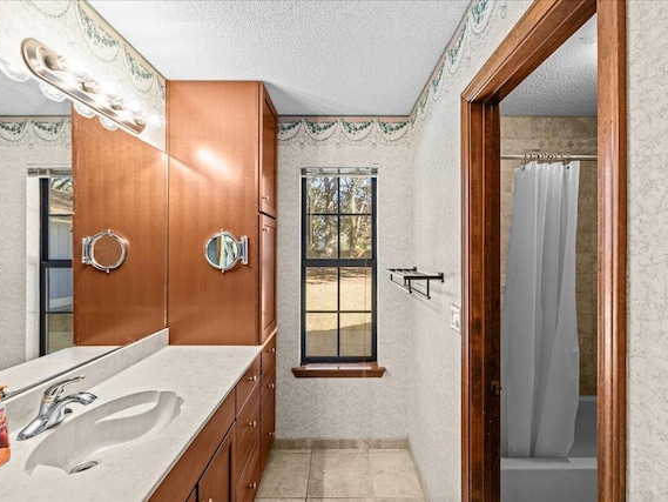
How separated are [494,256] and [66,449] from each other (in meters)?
1.63

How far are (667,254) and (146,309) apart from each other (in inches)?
84.6

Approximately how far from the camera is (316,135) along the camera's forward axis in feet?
9.13

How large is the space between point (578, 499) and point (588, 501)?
6cm

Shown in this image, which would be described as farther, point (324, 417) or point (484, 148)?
point (324, 417)

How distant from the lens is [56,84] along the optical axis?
1.41 m

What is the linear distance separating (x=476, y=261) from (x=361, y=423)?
6.00ft

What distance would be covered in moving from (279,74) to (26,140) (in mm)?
1280

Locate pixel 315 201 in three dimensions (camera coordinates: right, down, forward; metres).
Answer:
(-0.14, -0.38, 2.90)

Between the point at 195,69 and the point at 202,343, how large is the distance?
1572 mm

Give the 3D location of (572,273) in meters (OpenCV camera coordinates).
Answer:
(1.36, 0.13, 2.13)

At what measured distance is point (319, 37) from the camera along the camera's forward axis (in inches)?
68.6

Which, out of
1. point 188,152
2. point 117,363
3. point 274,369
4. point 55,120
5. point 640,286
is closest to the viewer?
point 640,286

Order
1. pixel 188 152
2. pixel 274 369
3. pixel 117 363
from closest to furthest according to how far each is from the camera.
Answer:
1. pixel 117 363
2. pixel 188 152
3. pixel 274 369

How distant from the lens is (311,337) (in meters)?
2.91

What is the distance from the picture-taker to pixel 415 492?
7.53 feet

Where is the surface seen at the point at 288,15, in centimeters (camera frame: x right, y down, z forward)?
(-19, -99, 159)

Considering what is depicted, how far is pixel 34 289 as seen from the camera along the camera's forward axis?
1318mm

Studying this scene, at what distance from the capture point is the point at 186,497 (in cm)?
116

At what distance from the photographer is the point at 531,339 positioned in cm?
208

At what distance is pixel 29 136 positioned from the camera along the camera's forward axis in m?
1.30

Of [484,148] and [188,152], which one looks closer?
[484,148]

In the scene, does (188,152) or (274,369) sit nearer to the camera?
(188,152)
